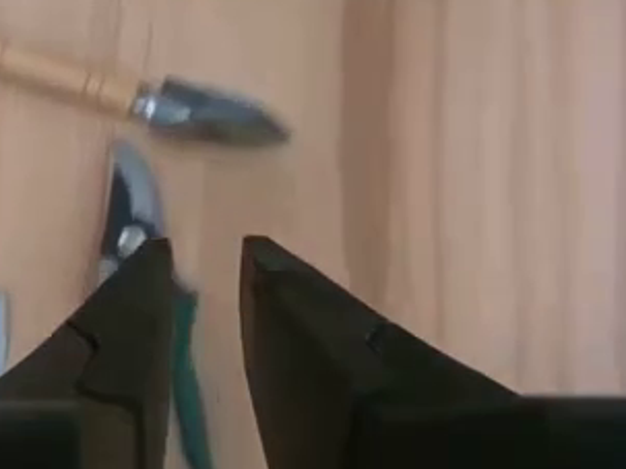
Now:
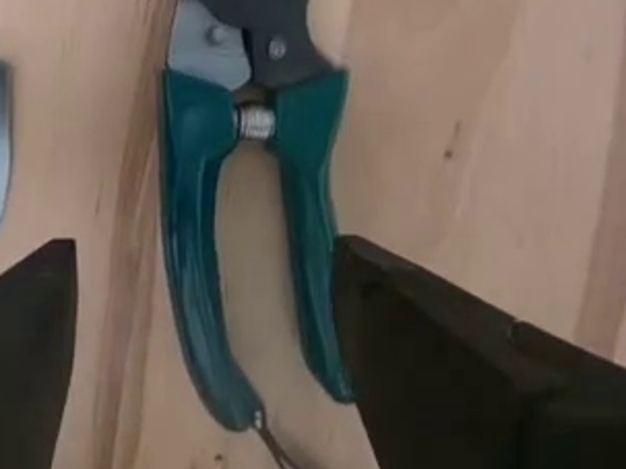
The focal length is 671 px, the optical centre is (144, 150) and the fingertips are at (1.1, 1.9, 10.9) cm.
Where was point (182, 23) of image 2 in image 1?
[102, 272]
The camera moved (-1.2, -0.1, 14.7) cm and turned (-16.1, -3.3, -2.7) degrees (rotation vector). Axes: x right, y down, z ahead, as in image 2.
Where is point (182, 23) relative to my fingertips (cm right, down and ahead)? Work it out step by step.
In image 1: (102, 272)
Lens distortion: small
Corrected for the turn = (102, 272) rotated by (16.1, 3.3, 2.7) degrees = (140, 81)
Parallax in y = 81 - 23 = 58 px
Pixels from centre = 81 - 150 = -69 px
Depth = (focal length * move down - pixels from centre * move ahead) / parallax = (671 * (-0.1) - (-69) * 14.7) / 58 = (-67.1 - (-1014.3)) / 58 = 947.2 / 58 = 16.3 cm
Right of the camera = (x - centre x) * depth / focal length = (182 - 144) * 16.3 / 671 = 0.9 cm
Down from the camera = (y - centre y) * depth / focal length = (23 - 150) * 16.3 / 671 = -3.1 cm
From the fingertips = (right, down, depth) - fingertips = (0.9, -3.1, 16.3) - (1.1, 1.9, 10.9) = (-0.2, -5.0, 5.4) cm
Between the fingers? no
